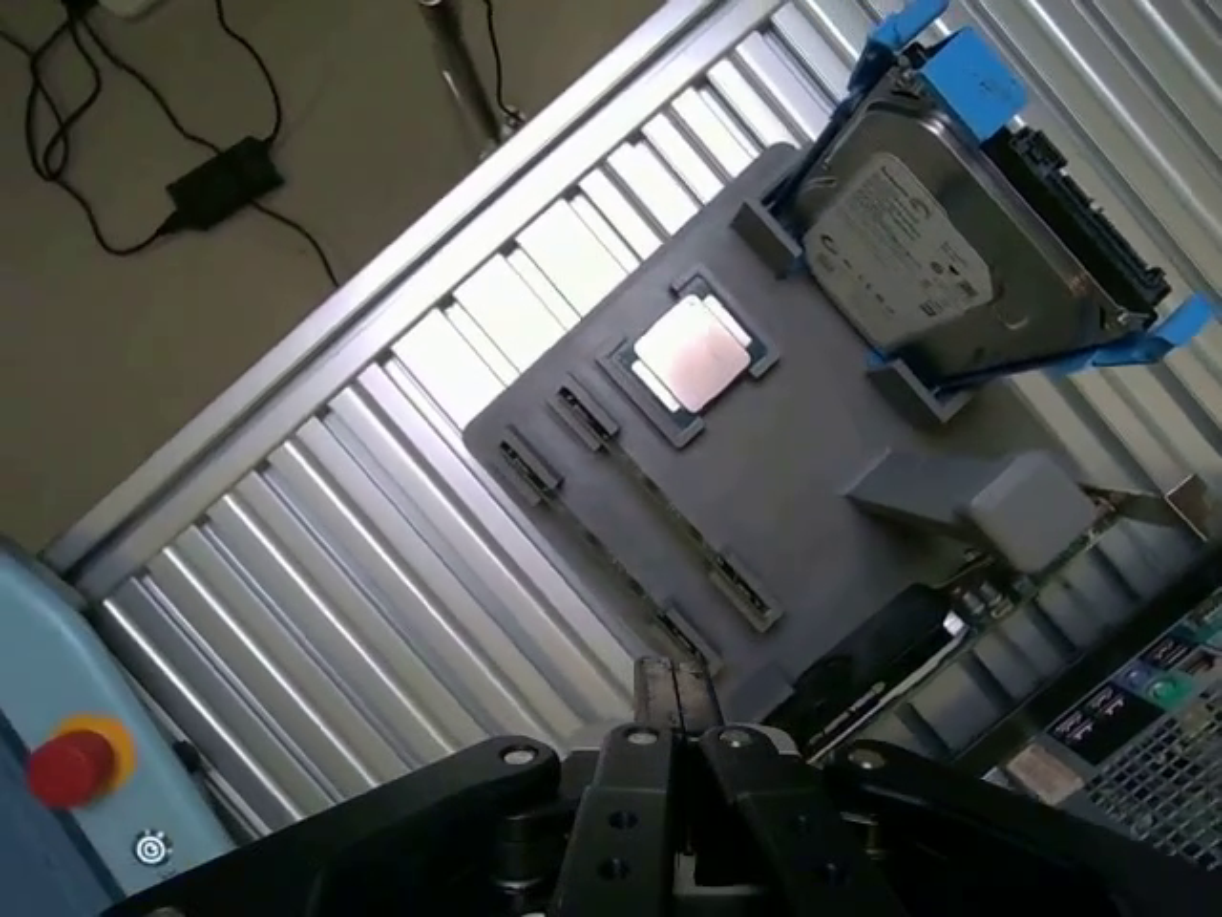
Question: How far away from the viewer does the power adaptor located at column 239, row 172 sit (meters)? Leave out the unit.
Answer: 1.171

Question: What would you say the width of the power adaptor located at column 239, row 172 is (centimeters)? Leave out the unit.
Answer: 9.3

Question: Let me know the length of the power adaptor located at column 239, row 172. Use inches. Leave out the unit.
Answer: 7.1

